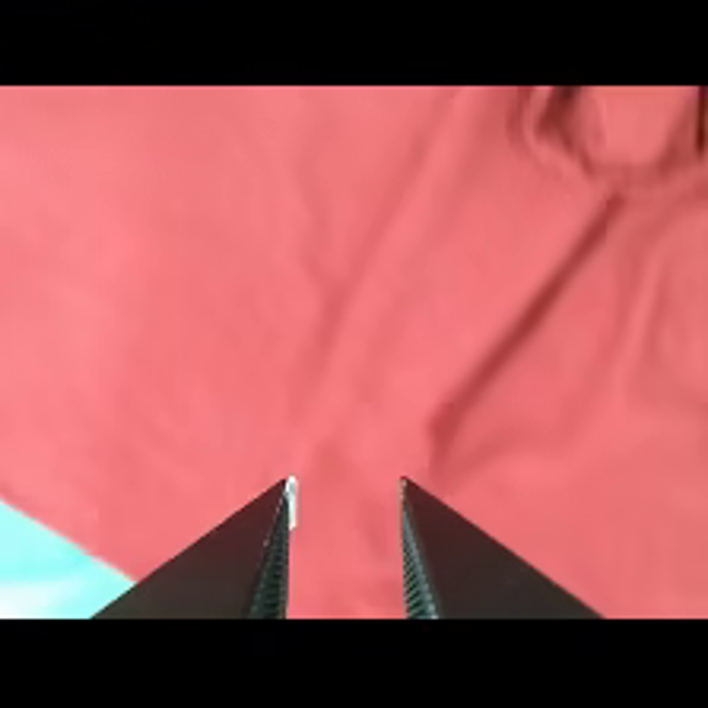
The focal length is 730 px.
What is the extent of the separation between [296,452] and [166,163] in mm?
197

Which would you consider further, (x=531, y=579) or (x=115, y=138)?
(x=115, y=138)

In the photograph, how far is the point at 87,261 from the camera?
475 millimetres

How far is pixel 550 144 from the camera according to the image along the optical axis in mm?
376

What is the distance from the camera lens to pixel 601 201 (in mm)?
367

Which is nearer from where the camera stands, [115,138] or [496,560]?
[496,560]

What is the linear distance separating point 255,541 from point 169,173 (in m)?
0.368

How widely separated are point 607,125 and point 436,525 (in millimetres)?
286

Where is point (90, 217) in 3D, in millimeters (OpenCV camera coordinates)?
(-173, -90, 472)

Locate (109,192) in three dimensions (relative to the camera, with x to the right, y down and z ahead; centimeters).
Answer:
(-15.8, -10.5, 46.7)

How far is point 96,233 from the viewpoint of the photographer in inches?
18.55

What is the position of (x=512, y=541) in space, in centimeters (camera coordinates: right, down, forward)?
(8.3, 9.9, 38.5)

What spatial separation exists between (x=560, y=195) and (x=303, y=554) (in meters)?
0.243

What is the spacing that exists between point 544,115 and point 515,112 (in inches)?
0.58

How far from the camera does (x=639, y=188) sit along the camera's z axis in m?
0.360

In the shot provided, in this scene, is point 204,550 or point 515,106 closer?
point 204,550

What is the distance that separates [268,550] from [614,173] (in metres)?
0.301

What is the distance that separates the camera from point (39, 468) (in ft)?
1.609

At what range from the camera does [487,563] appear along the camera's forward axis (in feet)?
0.404

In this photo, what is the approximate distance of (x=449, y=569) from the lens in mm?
125

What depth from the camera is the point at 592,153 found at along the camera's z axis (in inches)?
14.52
